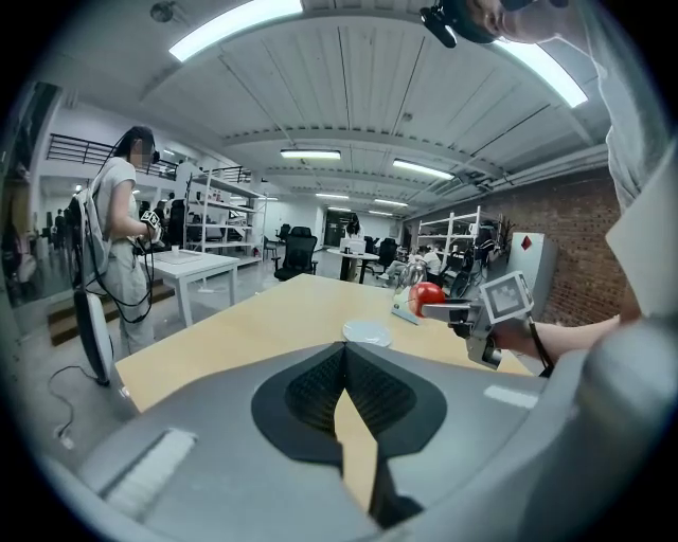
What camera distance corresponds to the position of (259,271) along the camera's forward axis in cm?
358.0

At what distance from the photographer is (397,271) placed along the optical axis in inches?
137.56

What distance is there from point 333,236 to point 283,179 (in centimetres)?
255.9

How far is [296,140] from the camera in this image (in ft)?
7.65

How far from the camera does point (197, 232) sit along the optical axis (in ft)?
8.11

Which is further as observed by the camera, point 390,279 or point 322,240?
point 322,240

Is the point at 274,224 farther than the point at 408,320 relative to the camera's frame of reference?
Yes

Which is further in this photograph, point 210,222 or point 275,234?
point 275,234

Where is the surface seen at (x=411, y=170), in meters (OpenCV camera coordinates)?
(1.700, -2.355, 3.350)

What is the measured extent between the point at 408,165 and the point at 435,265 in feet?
6.17

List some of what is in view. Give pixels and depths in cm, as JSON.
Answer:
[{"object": "apple", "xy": [426, 296], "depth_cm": 30.3}]

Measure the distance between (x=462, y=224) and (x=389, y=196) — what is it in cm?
247.5

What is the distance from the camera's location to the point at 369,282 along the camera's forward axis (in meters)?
3.86

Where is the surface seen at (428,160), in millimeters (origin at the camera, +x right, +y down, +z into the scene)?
(1790, -2216, 2685)

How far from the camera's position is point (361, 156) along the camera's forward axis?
3.10m

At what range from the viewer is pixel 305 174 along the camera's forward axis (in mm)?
4153

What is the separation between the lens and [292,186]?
5.04 m

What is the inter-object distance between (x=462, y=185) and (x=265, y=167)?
5.23 metres
